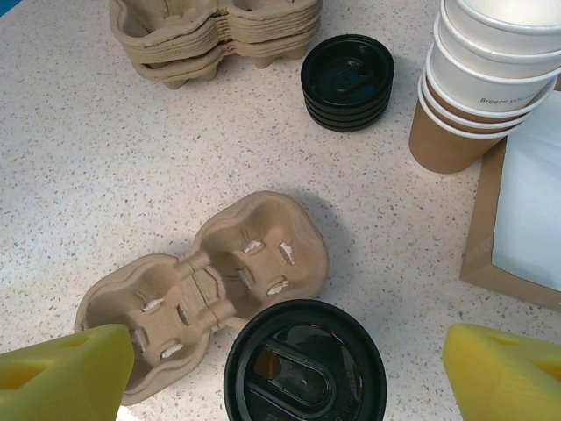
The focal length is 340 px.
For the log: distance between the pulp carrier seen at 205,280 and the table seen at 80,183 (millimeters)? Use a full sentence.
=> Taking depth into account, the pulp carrier seen at 205,280 and the table seen at 80,183 are 208 mm apart.
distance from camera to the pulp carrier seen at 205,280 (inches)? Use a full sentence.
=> The z-distance from the camera to the pulp carrier seen at 205,280 is 11 in.
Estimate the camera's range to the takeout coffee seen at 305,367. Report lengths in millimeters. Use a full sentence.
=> The estimated depth of the takeout coffee seen at 305,367 from the camera is 181 mm.
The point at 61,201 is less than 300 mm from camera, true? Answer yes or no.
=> No.
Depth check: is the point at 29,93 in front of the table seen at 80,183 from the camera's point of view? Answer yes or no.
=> No.
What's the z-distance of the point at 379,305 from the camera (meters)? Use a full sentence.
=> The point at 379,305 sits 0.30 m from the camera.
